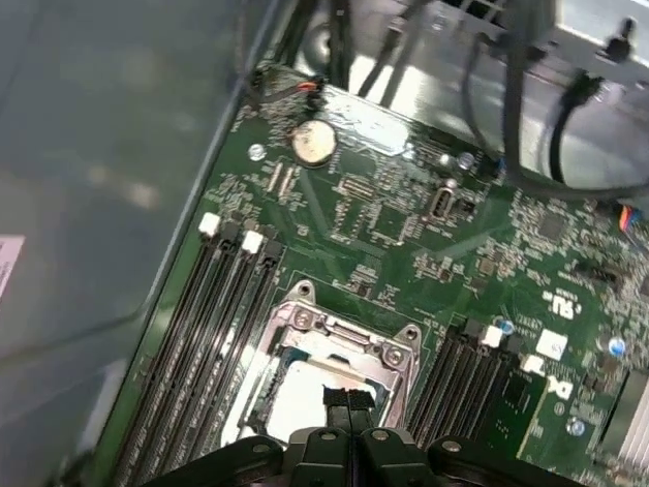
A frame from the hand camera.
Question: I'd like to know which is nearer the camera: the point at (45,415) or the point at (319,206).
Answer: The nearer one is the point at (45,415).

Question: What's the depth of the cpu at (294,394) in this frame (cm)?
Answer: About 19.0 cm.

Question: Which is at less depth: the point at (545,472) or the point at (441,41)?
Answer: The point at (545,472), I think.

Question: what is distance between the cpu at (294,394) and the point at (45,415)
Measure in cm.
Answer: 9.8 cm or so.

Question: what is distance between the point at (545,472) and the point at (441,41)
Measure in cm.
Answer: It comes to 20.1 cm.

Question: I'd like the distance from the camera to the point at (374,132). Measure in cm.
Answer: It's about 20.1 cm away.

